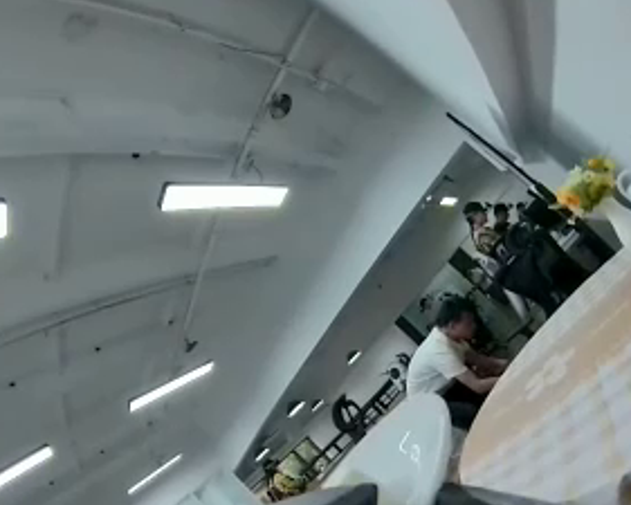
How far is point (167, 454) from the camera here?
5035 mm

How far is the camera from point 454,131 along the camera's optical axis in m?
3.201

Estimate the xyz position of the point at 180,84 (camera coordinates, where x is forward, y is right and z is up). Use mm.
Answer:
(2183, -893, 1094)

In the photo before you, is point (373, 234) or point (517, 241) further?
point (373, 234)

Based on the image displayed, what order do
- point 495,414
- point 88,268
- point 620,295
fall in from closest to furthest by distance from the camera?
point 620,295, point 495,414, point 88,268

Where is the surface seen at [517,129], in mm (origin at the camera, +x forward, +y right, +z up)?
(1676, 1086, 743)

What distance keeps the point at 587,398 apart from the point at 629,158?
1101 millimetres

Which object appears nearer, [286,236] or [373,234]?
[373,234]

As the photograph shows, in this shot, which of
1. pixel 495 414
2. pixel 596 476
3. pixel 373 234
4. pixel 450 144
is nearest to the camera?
pixel 596 476

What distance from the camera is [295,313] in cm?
463.0

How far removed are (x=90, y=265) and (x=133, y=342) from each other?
5.130 ft

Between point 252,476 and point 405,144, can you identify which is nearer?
point 405,144

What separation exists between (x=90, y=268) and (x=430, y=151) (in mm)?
3329

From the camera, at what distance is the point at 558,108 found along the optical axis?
1214 mm

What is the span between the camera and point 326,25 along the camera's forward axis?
237.5cm

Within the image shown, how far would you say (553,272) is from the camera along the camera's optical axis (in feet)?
5.713

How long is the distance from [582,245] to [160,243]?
3.518 metres

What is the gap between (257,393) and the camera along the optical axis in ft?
17.105

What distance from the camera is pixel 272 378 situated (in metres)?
5.054

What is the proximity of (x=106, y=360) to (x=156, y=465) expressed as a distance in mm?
2594

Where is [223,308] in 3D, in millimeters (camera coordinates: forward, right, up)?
(4852, -1318, -765)

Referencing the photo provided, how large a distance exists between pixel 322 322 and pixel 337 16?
335.0 centimetres

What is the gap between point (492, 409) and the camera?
85.7 cm
